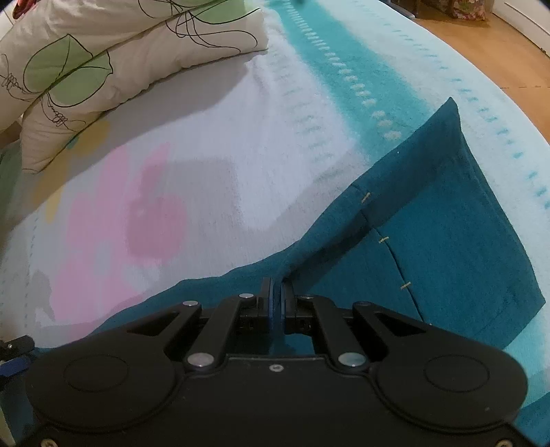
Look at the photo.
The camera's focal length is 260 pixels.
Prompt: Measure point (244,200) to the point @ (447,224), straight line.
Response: about 158 mm

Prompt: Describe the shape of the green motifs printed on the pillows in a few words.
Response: Rounded leaf shapes

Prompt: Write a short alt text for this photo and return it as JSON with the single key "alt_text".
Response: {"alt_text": "A black gripper over dark teal fabric spread on a bed with a pale patterned cover and leaf-print pillows"}

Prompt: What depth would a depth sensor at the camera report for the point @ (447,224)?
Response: about 156 mm

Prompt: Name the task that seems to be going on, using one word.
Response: Folding

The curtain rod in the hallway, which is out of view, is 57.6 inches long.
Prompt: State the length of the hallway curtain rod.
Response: 57.6 inches

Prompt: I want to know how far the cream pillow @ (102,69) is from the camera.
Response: about 251 mm

